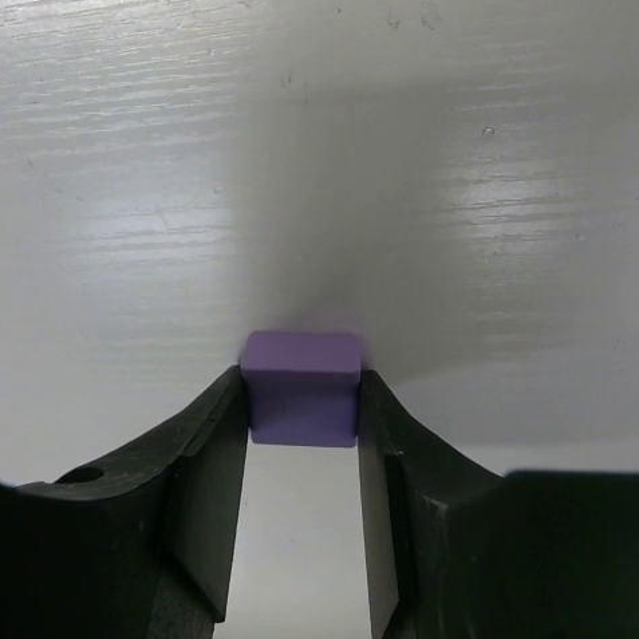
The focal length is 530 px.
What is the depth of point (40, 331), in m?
0.143
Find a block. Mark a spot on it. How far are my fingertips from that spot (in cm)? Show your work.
Where the fingertips would meet: pixel (303, 381), depth: about 14.9 cm
Block: pixel (302, 377), depth: about 13.0 cm
Ahead = object depth - fingertip depth = 13.0 - 14.9 = -1.9 cm
Right of the fingertips: about 0.0 cm
Down from the fingertips: about -0.3 cm
Total distance = sqrt(ahead^2 + right^2 + down^2) = sqrt((-1.9)^2 + 0.0^2 + (-0.3)^2) = 1.9 cm
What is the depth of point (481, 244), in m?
0.122
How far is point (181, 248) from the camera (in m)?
0.126
